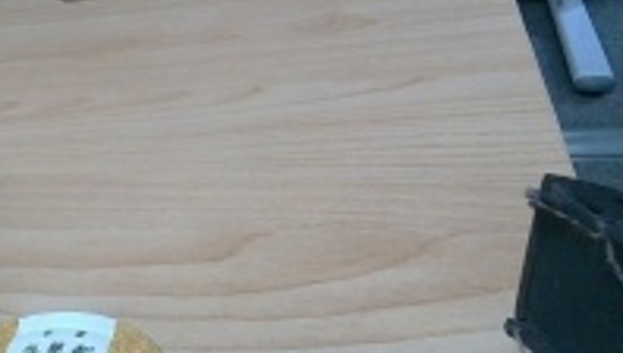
Which has the larger distance to the camera, the surface at (36, 168) or the surface at (319, 39)? Return JSON. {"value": "surface at (319, 39)"}
Range to the surface at (577, 108), in millimetres? Return JSON. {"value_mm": 1505}
Measured from the camera, is the surface at (482, 70) farther than the surface at (561, 143)? Return JSON. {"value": true}
Find the distance between the surface at (369, 39) and the camera. (in millimetres) Return JSON. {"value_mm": 325}
What distance separates the surface at (36, 168) from the surface at (482, 70), in millimetres? Return JSON. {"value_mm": 182}
Report the depth value at the surface at (193, 234). (in millimetres) Return JSON. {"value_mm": 215}
Let me check the distance from the surface at (193, 234) to the surface at (561, 143). (in millimetres) Return JSON. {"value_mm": 122}
